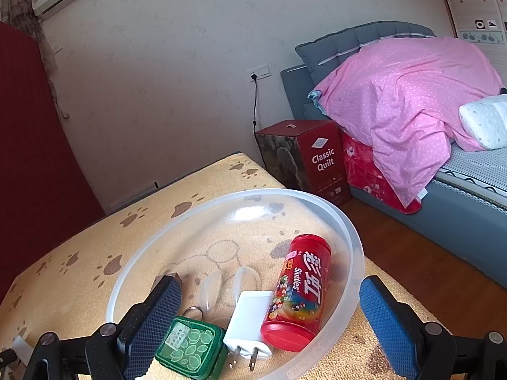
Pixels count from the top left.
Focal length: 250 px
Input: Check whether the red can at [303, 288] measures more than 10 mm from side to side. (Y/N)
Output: Y
